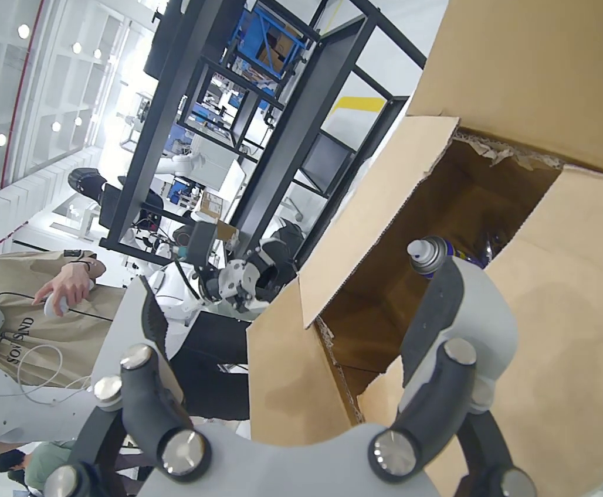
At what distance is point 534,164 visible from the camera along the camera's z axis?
181mm

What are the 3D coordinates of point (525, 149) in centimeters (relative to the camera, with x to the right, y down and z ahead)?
(15.2, -6.6, 18.2)

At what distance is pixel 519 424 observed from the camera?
0.447 feet

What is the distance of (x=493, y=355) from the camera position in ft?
0.252

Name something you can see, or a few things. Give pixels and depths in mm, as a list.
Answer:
- box [552, 55]: 163 mm
- spray can [429, 255]: 270 mm

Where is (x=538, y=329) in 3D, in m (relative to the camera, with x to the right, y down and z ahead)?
(0.124, 0.044, 0.143)

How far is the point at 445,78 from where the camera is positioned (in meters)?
0.250

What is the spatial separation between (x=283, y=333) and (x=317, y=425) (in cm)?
12.2

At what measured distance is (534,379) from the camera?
5.40 inches

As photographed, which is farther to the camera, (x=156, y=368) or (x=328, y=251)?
(x=328, y=251)

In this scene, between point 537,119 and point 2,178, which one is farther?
point 2,178

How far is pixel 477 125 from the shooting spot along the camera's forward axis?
0.701 ft

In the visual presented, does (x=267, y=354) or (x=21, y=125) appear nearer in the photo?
(x=267, y=354)

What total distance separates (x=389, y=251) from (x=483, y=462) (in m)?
0.332

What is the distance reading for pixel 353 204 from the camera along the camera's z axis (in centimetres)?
32.8

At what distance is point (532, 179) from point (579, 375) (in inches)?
6.31

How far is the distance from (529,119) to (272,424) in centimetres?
33.7

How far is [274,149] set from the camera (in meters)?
0.915
